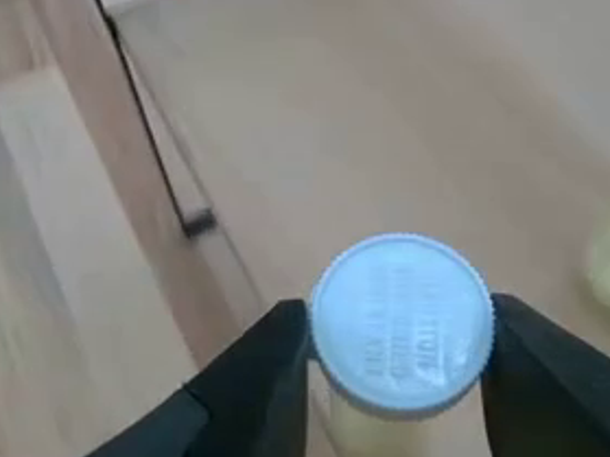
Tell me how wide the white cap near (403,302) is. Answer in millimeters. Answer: 25
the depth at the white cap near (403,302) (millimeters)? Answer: 101
